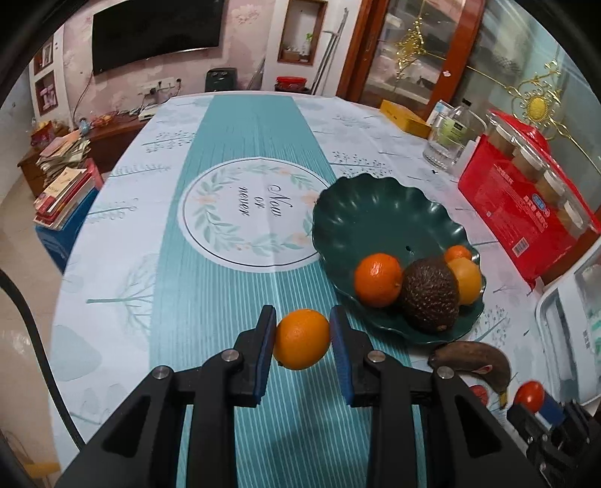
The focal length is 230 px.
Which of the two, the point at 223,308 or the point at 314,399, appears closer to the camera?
the point at 314,399

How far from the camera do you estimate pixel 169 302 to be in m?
0.18

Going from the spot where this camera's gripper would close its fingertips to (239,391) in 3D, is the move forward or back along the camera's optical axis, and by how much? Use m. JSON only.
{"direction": "back", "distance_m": 0.065}

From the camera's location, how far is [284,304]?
0.662 feet

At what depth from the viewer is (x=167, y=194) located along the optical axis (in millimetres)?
256

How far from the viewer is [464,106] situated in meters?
0.42

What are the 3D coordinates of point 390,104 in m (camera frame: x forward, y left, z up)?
(0.615, -0.308, 0.505)

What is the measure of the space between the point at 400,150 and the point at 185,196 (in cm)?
46.8

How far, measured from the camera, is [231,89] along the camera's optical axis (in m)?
1.29

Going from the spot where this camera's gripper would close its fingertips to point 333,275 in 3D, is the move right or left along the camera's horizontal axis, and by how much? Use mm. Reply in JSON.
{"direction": "right", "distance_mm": 29}

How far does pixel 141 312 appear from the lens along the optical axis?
167 millimetres

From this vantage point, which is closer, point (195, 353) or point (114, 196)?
point (195, 353)

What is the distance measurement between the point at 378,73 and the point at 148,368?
1.76 metres

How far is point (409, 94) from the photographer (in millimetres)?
1249

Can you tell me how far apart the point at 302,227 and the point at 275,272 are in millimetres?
68

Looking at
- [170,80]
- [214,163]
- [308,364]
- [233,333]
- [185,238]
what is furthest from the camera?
[170,80]

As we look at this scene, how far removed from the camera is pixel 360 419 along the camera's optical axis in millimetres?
148

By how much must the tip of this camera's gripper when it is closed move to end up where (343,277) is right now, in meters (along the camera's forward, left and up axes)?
(0.075, -0.040, 0.014)

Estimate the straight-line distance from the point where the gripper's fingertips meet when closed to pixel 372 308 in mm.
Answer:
85

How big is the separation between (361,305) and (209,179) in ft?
0.81

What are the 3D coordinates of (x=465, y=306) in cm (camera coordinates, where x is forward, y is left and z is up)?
(21.2, -19.2, -6.0)

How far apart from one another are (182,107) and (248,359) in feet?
2.04

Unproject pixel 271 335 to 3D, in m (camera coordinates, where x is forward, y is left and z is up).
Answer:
(0.100, 0.013, -0.037)

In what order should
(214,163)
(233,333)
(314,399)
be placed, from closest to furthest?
1. (314,399)
2. (233,333)
3. (214,163)

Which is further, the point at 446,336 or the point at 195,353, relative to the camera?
the point at 446,336

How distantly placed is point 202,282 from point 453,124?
0.71 m

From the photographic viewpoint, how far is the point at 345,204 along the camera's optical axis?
10.88 inches
